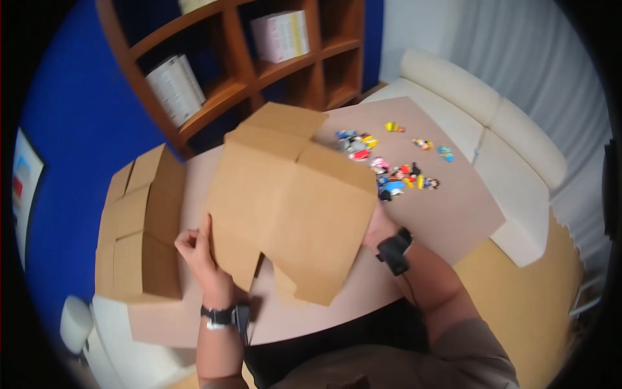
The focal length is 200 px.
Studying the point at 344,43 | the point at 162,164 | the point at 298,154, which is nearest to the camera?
the point at 298,154

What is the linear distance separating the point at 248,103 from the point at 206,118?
194 millimetres

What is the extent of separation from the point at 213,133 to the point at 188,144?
4.56 inches

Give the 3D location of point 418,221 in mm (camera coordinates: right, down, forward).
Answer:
(255, 78, 441)

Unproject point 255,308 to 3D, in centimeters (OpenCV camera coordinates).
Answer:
(-13.5, 26.4, 36.8)

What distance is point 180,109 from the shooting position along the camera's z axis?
57.7 centimetres

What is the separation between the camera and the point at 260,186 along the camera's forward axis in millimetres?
306

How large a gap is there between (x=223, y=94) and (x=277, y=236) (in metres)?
0.678

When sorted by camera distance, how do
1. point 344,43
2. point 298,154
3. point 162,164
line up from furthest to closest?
point 344,43, point 162,164, point 298,154

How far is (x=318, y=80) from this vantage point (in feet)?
3.035

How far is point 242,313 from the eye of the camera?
0.314 metres

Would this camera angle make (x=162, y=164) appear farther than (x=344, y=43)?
No

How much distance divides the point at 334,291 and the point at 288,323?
0.147 meters

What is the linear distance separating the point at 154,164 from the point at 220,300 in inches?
16.45

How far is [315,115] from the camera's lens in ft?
1.253

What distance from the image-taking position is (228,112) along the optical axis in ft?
2.345

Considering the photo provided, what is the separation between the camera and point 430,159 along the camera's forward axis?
1.736 feet

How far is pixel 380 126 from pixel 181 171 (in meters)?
0.683

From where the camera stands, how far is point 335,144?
58.9 centimetres

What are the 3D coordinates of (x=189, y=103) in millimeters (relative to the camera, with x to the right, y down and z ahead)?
(-485, -331, 596)

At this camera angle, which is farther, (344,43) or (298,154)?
(344,43)

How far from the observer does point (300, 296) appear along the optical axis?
1.013 ft
